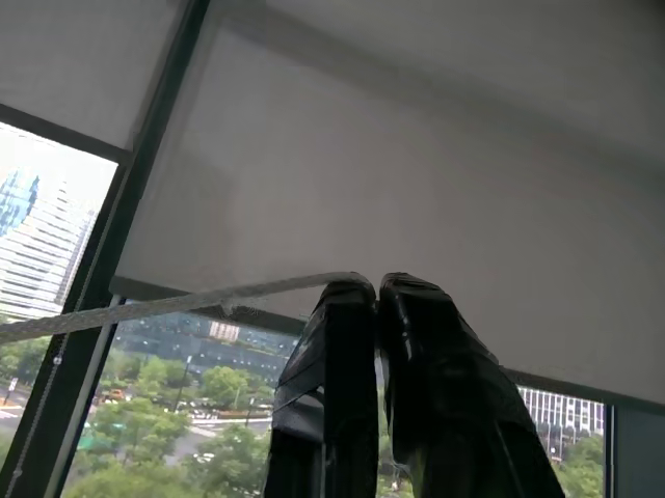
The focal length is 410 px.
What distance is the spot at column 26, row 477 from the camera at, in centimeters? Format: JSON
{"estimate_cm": 63.2}
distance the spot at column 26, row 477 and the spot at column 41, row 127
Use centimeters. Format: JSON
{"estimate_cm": 60.7}
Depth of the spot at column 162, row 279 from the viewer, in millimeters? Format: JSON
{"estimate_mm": 779}
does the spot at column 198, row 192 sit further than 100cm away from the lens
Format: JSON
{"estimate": false}
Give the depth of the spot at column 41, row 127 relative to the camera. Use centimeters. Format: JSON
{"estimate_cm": 76.9}
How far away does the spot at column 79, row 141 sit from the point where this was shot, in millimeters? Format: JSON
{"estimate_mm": 777}
